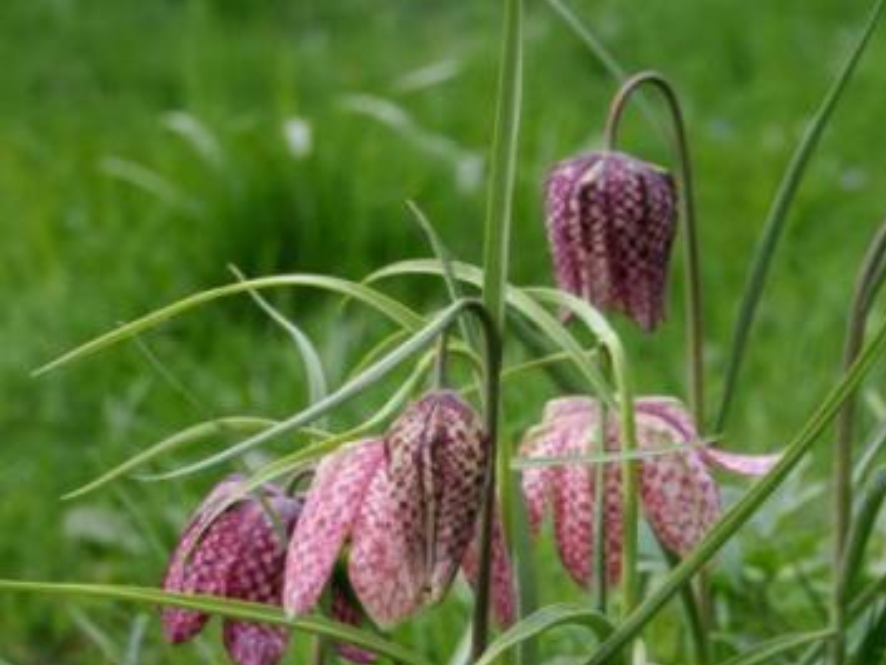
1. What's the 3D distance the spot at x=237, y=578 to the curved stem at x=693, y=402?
roughly 12.6 centimetres
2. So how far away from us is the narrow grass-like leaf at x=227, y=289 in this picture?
Somewhere near 72.1 centimetres.
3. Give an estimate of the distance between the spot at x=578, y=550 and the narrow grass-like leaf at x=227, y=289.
Around 11.5 centimetres, point to point.
